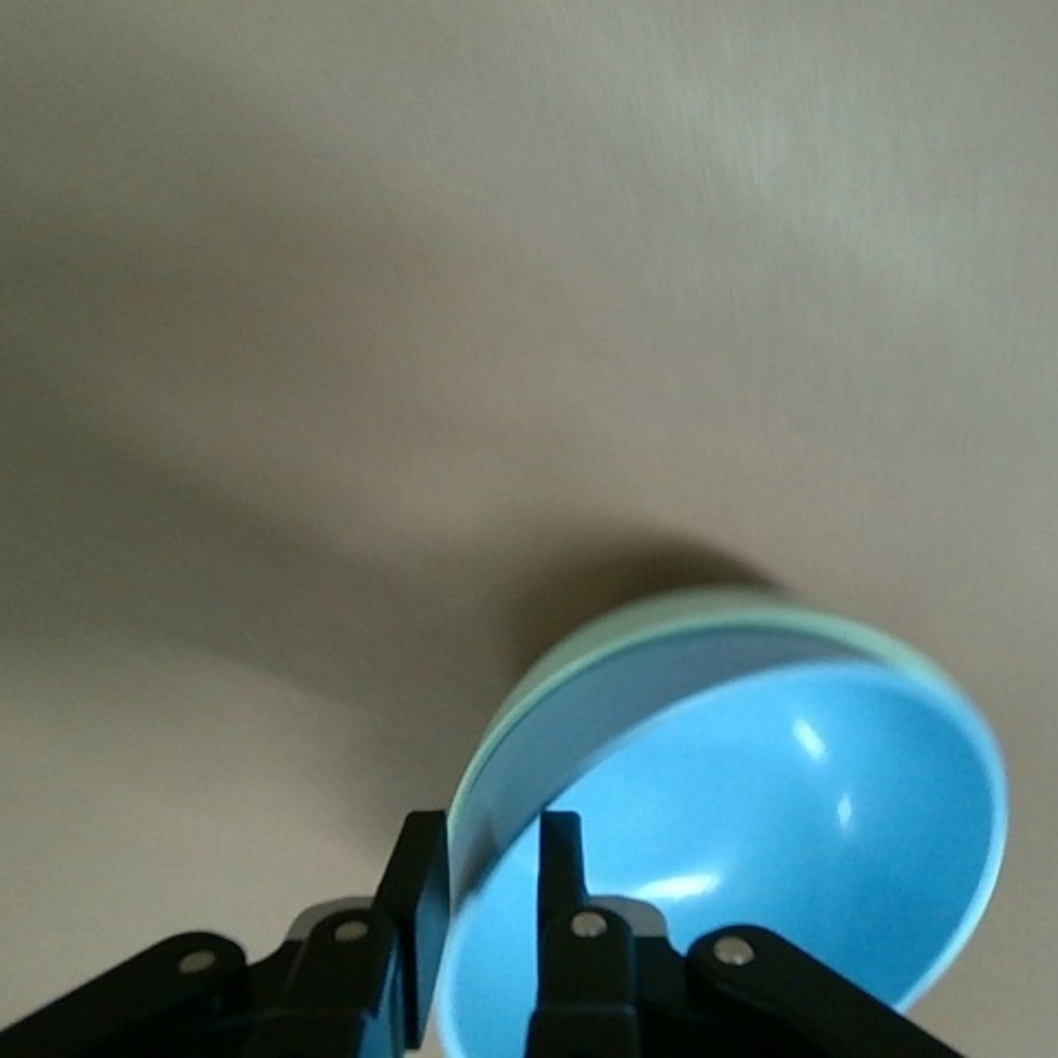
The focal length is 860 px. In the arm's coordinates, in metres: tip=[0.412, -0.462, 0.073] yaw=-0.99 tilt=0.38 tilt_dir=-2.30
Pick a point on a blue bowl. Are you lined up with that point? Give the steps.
Blue bowl: pixel (765, 761)
Spot straight below the gripper: (490, 855)
Gap right in the image ~ 0.079 m
Gap up in the image ~ -0.036 m (as if seen from straight overhead; perspective puts the point's pixel above the landing spot)
Image right, in the arm's axes = (cos(yaw), sin(yaw)) = (cos(-0.99), sin(-0.99)) = (0.549, -0.836)
Image up, in the arm's axes = (-sin(yaw), cos(yaw)) = (0.836, 0.549)
Move = gap right * image right + gap up * image up = 0.079 * (0.549, -0.836) + (-0.036) * (0.836, 0.549) = (0.013, -0.086) m
Target = tip + move = (0.412, -0.462) + (0.013, -0.086) = (0.425, -0.548) m
Distance to move = sqrt(0.013**2 + (-0.086)**2) = 0.087 m
Lined up (within 0.02 m)? 0.087 >= 0.02, so no
